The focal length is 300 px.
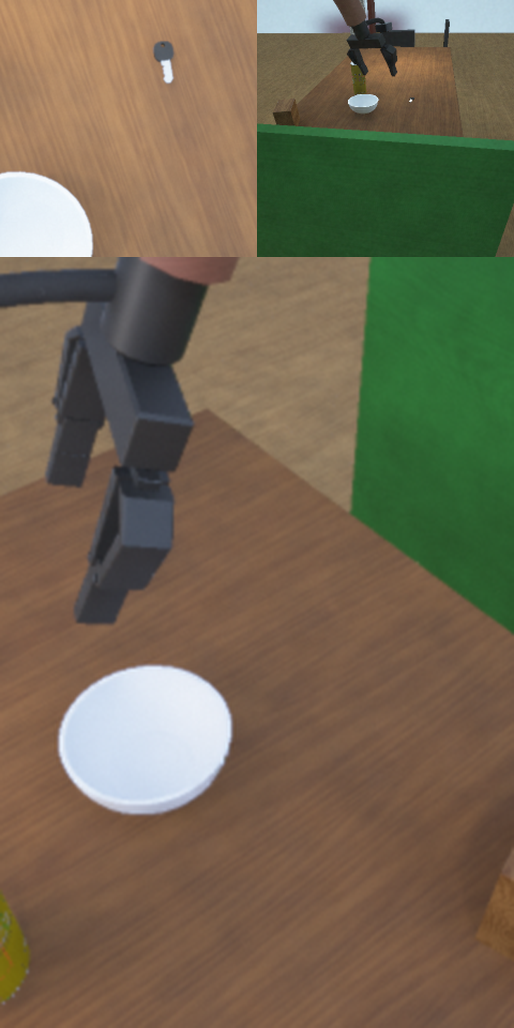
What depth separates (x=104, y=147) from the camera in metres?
0.27

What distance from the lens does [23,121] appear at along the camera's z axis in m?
0.26

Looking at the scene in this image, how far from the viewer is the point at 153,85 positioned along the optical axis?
0.28 metres

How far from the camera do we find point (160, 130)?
27.3 cm

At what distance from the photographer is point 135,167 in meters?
0.27

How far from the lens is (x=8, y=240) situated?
0.809 ft

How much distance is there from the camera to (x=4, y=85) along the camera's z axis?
0.27 m

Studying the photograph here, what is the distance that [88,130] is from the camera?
26.8 centimetres

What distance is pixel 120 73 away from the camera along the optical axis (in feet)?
0.91
